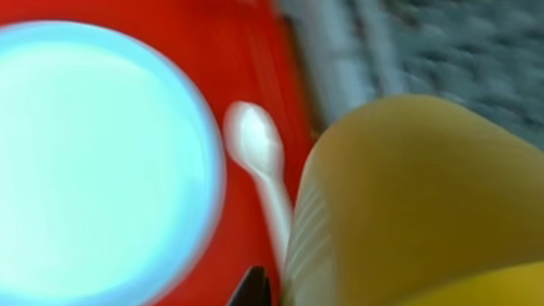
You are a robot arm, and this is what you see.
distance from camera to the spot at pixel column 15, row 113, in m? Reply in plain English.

From the lens, the spot at pixel column 15, row 113 is about 0.294 m away.

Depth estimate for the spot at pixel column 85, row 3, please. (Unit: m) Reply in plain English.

The spot at pixel column 85, row 3 appears at a camera distance of 0.322 m.

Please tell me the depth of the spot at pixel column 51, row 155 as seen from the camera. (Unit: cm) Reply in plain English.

The distance between the lens and the spot at pixel column 51, row 155 is 30.1 cm.

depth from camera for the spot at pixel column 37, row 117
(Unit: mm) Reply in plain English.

The range from the camera to the spot at pixel column 37, row 117 is 300 mm.

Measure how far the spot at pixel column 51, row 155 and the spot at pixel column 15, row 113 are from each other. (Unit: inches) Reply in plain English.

The vector from the spot at pixel column 51, row 155 to the spot at pixel column 15, row 113 has a length of 1.3 in.

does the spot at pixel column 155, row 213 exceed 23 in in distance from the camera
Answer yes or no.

no

